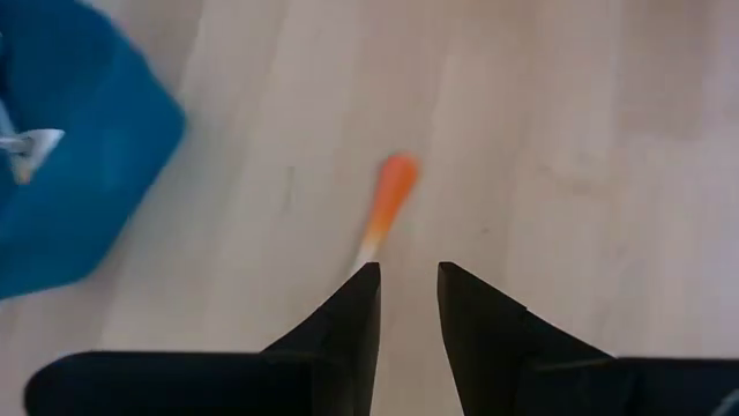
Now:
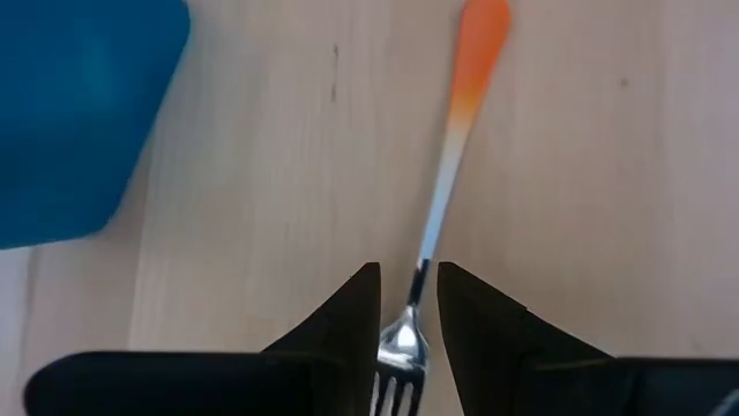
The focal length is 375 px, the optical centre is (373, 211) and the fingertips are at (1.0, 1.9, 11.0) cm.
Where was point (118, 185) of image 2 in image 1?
[105, 244]
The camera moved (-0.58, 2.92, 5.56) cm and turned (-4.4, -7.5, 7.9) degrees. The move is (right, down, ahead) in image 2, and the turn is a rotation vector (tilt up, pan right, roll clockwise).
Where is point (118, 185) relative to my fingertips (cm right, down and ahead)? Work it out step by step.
Same point in image 1: (105, 244)
Lens distortion: small
Without the rotation = (105, 244) rotated by (4.4, 7.5, -7.9) degrees = (179, 244)
Parallax in x = 179 − 118 = 61 px
Pixels from centre = 179 − 373 = -194 px
Depth = (focal length × move right − pixels from centre × move ahead) ÷ parallax = (375 × (-0.58) − (-194) × 5.56) ÷ 61 = (-217.5 − (-1078.64)) ÷ 61 = 861.14 ÷ 61 = 14.1 cm
Right of the camera = (x − centre x) × depth ÷ focal length = (118 − 373) × 14.1 ÷ 375 = -9.6 cm
Down from the camera = (y − centre y) × depth ÷ focal length = (185 − 211) × 14.1 ÷ 375 = -1.0 cm
Offset = (right, down, depth) − fingertips = (-9.6, -1.0, 14.1) − (1.0, 1.9, 11.0) = (-10.6, -2.9, 3.1) cm
Would closing now pinch that exact spot? no
